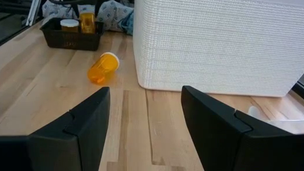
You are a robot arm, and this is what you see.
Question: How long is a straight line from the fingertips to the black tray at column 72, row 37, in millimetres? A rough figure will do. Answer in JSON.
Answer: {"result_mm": 413}

